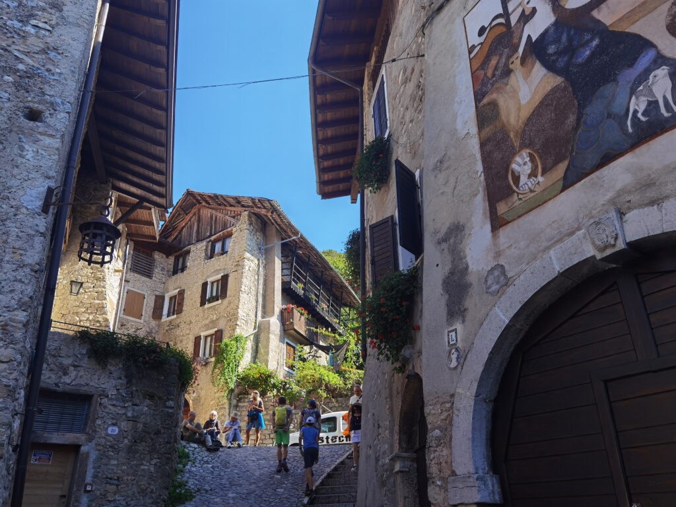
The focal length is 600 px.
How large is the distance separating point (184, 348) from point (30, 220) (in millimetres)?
17134

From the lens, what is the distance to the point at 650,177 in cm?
437

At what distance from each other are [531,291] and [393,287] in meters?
2.58

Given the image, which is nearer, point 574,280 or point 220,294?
point 574,280

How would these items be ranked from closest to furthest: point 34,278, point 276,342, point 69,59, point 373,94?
1. point 34,278
2. point 69,59
3. point 373,94
4. point 276,342

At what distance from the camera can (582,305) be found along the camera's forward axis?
493cm

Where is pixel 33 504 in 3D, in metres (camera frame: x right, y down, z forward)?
(-4.59, 3.79, 9.04)

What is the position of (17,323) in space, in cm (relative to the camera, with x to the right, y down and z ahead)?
(-361, 79, 673)

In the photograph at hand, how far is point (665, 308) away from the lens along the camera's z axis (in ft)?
14.0

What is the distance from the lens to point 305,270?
27359 mm

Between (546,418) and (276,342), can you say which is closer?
(546,418)

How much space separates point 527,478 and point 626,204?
2367 mm

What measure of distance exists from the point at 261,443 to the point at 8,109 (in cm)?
1432

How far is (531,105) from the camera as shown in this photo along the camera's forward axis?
5.72m

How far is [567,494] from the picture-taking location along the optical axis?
467cm

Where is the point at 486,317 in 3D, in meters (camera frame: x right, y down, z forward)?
(1.36, 0.59, 5.51)

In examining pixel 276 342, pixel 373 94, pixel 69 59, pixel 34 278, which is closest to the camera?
pixel 34 278

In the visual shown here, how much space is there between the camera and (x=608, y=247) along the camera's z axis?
4.50 m

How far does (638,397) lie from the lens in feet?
14.2

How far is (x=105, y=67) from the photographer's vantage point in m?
12.6

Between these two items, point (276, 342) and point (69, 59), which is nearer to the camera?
point (69, 59)

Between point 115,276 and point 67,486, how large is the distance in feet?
33.9

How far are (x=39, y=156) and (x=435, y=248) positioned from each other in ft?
17.1
